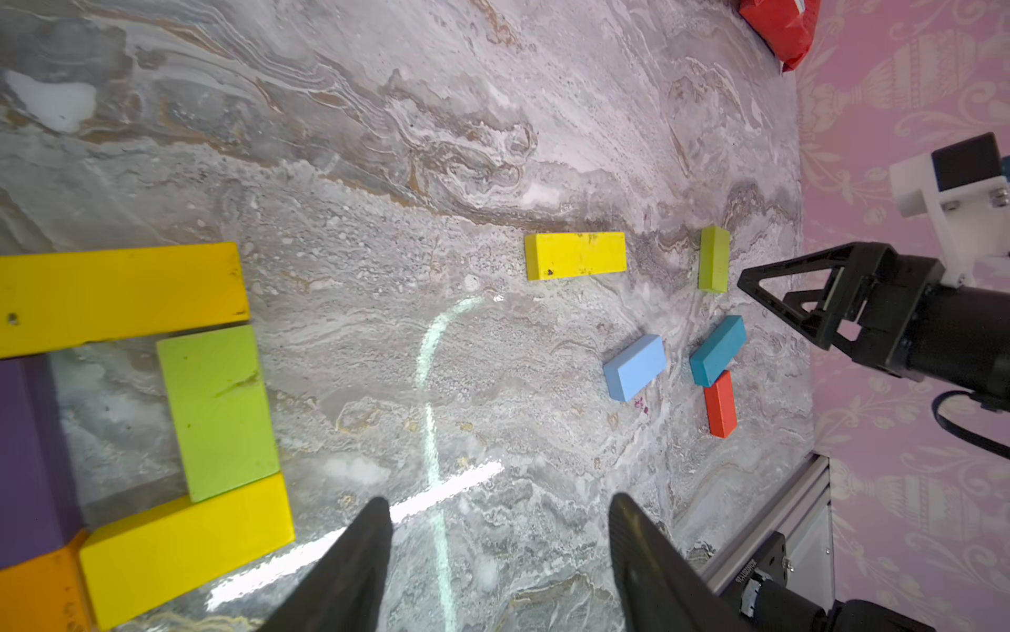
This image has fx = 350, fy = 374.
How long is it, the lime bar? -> 6.0 cm
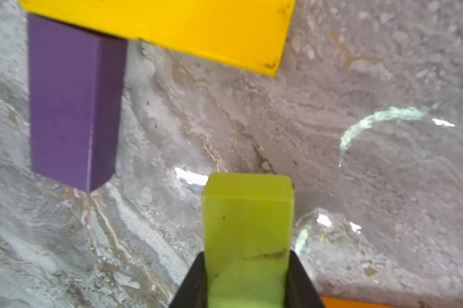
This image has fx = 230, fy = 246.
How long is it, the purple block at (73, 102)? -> 6.0 cm
